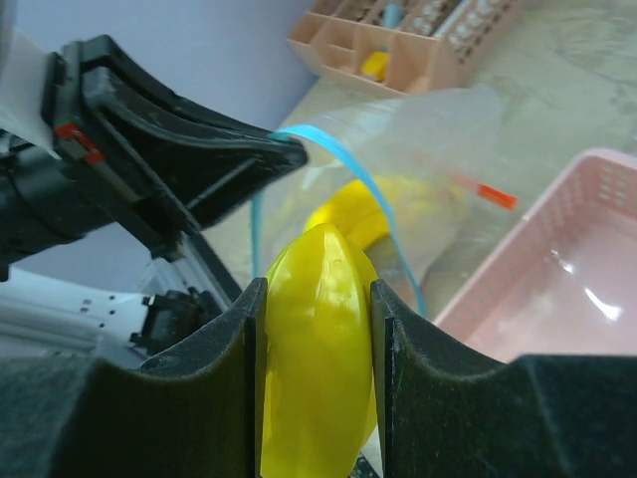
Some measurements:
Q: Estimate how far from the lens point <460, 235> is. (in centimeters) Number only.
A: 47.8
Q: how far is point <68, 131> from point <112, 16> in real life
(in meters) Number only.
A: 0.550
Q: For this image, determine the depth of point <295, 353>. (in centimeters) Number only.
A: 12.2
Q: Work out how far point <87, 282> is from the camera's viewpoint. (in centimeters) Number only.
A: 74.8
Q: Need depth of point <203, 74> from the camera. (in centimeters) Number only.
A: 67.8
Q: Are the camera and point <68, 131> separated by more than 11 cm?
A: yes
